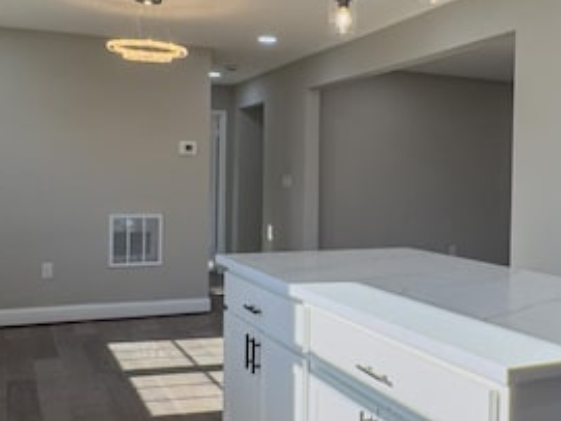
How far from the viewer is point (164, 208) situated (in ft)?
21.1

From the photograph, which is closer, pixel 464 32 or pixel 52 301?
pixel 464 32

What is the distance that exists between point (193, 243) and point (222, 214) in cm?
298

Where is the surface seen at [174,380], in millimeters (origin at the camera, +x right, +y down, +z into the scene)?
(-630, 1036, 4440)

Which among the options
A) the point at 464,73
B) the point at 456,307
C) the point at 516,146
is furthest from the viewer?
the point at 464,73

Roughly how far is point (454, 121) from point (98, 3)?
4.20 metres

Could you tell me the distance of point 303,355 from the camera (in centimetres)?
232

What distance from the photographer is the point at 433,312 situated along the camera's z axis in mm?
1792

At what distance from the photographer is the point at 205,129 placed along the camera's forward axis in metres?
6.47

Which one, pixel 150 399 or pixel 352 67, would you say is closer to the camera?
pixel 150 399

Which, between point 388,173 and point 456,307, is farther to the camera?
point 388,173

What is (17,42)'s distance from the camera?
5964 mm

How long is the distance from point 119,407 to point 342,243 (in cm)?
374

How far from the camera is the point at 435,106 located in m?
7.60

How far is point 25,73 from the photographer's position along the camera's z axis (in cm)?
600

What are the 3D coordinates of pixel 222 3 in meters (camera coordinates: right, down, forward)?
(-0.38, -1.41, 4.84)

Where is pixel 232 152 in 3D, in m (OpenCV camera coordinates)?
(-0.60, -0.76, 9.34)

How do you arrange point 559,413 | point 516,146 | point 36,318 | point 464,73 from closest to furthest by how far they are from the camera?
point 559,413 → point 516,146 → point 36,318 → point 464,73

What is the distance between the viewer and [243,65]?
757cm

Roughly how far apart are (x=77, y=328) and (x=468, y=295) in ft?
14.8

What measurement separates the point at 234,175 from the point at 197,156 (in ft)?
9.17

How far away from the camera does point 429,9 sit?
4.87 m

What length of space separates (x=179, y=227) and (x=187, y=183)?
0.40 m
